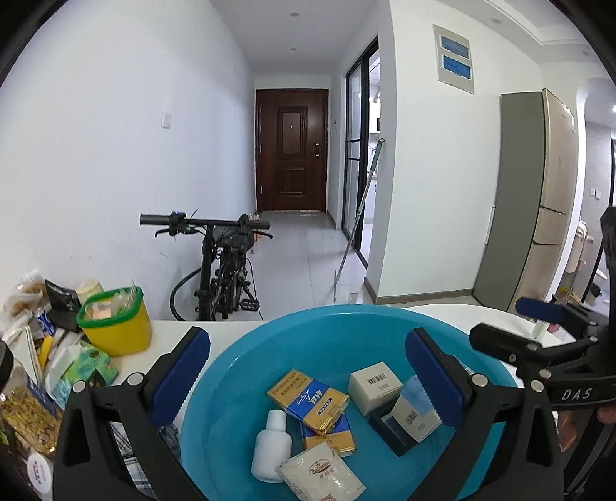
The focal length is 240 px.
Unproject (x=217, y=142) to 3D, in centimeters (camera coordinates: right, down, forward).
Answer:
(-77.2, -100.9, 173.8)

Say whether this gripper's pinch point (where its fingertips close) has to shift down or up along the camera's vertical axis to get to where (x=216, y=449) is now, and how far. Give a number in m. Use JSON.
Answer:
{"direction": "down", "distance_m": 0.130}

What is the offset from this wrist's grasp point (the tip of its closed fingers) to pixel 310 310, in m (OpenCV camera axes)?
(0.004, 0.035, 0.191)

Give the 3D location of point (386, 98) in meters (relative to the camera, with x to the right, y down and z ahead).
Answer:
(0.521, -1.061, 1.230)

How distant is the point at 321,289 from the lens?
1.942 m

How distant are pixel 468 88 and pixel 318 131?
286.1 cm

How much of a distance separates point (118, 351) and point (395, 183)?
1.513 meters

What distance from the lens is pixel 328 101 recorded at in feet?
10.822

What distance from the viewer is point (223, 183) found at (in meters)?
2.055

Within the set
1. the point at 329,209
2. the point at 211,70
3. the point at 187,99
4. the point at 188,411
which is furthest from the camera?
the point at 329,209

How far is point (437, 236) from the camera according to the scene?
1.513 m

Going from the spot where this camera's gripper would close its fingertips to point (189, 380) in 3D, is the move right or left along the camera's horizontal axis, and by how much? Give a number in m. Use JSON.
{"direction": "left", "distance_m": 0.050}

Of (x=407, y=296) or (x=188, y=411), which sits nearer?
(x=188, y=411)

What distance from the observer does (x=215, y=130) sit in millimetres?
1647

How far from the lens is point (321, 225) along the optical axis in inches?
138.11

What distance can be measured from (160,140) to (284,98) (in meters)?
3.186

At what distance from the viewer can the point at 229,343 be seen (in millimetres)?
379

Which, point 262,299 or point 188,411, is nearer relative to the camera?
point 188,411

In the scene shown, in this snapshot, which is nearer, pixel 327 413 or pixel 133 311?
pixel 327 413

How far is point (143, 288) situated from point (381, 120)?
171.9cm

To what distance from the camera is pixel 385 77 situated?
1173 mm

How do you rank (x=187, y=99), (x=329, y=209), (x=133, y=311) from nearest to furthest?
(x=133, y=311) → (x=187, y=99) → (x=329, y=209)

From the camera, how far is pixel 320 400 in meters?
0.240

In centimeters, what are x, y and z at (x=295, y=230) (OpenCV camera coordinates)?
(-16.4, -41.1, 328.4)

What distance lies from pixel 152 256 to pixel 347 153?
264.1cm

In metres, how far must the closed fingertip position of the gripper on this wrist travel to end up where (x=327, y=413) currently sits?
0.166

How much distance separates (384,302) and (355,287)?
1.022 feet
